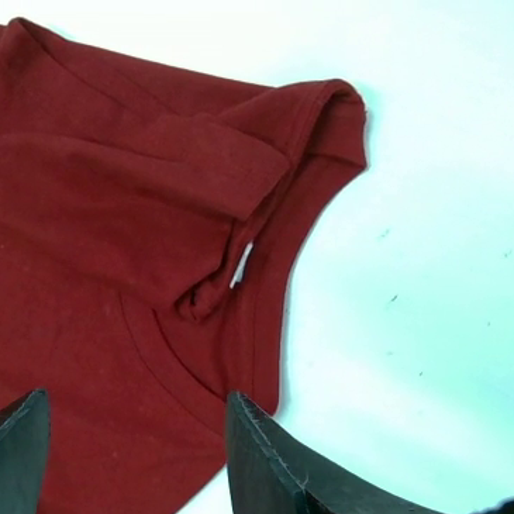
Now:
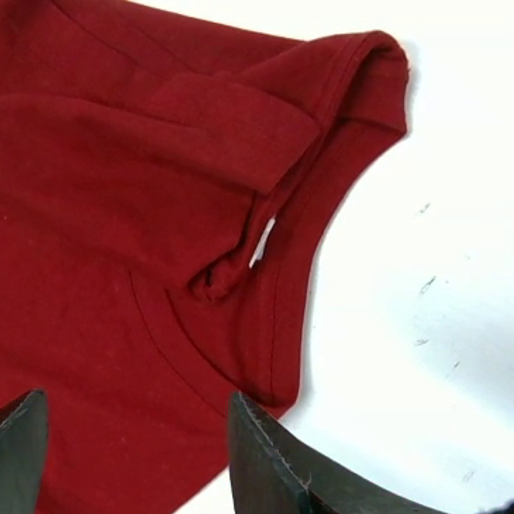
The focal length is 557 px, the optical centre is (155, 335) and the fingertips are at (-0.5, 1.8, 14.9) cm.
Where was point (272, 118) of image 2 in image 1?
[247, 153]
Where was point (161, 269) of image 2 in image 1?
[148, 291]
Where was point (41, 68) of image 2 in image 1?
[37, 110]
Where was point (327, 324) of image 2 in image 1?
[303, 339]
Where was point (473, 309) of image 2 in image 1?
[434, 322]
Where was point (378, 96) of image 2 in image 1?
[340, 135]
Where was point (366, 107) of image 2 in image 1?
[330, 144]
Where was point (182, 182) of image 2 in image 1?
[167, 211]
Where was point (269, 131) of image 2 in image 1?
[245, 165]
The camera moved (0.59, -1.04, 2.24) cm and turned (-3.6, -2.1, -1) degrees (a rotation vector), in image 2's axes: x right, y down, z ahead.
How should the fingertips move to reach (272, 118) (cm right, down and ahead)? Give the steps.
Match in image 1: (247, 153)
Lens distortion: small
Corrected for the turn = (247, 153) rotated by (3.6, 2.1, 1) degrees = (274, 114)
Parallax in y = 114 - 118 = -4 px, too small to triangulate
Depth ~ 25.6 cm
Right of the camera = (x - centre x) * depth / focal length = (272 - 155) * 25.6 / 557 = 5.4 cm
Down from the camera = (y - centre y) * depth / focal length = (118 - 335) * 25.6 / 557 = -10.0 cm
From the fingertips = (right, down, depth) - fingertips = (5.4, -10.0, 25.6) - (-0.5, 1.8, 14.9) = (5.9, -11.8, 10.7) cm
Between the fingers? no
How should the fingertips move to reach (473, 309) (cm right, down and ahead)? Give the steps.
Match in image 1: (434, 322)
Lens distortion: small
Corrected for the turn = (434, 322) rotated by (3.6, 2.1, 1) degrees = (461, 291)
Parallax in y = 291 - 309 = -18 px
Pixels from centre = 291 - 335 = -44 px
Depth = (focal length * move down - pixels from centre * move ahead) / parallax = (557 * (-1.04) - (-44) * 2.24) / (-18) = (-579.28 - (-98.56)) / (-18) = -480.72 / (-18) = 26.7 cm
Right of the camera ~ 15.5 cm
Down from the camera ~ -1.3 cm
From the fingertips = (right, down, depth) - fingertips = (15.5, -1.3, 26.7) - (-0.5, 1.8, 14.9) = (16.0, -3.1, 11.8) cm
Between the fingers? no
